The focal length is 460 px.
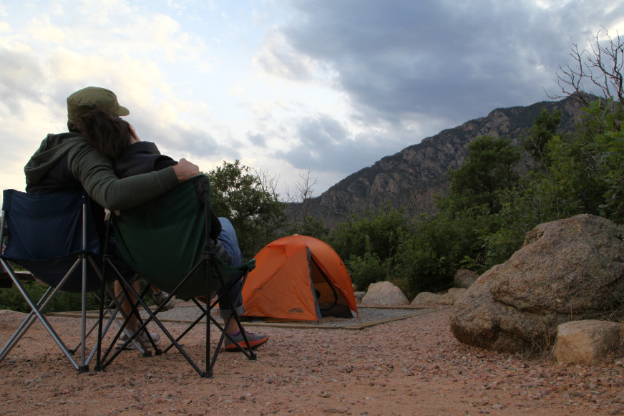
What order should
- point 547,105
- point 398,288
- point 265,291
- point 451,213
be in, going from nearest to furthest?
1. point 265,291
2. point 398,288
3. point 451,213
4. point 547,105

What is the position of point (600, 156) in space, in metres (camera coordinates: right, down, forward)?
(2.20, -0.39, 3.58)

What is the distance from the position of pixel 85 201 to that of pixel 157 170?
47cm

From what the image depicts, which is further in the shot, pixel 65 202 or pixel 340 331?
pixel 340 331

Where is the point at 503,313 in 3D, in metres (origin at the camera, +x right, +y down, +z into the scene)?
(1.34, 0.74, 3.25)

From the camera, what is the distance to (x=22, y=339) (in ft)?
12.7

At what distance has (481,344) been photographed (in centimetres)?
336

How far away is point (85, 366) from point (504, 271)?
9.34 ft

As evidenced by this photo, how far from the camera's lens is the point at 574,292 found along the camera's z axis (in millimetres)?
3061

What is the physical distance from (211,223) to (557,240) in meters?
2.46

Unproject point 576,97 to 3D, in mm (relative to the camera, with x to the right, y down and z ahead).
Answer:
(3034, -1263, 5390)

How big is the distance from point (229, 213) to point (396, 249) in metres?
4.69

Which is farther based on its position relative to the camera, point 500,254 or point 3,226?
point 500,254

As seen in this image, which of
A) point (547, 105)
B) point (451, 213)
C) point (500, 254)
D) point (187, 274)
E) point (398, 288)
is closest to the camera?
point (187, 274)

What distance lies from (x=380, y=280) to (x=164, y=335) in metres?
7.37

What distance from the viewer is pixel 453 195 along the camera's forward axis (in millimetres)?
16228

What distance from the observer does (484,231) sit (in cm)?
642

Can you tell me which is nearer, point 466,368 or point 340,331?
point 466,368

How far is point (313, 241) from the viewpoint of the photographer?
23.1 ft

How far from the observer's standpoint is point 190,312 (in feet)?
26.1

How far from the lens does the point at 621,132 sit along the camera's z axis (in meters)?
2.97

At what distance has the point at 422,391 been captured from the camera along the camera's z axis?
234cm

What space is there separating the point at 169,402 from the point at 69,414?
0.39 meters
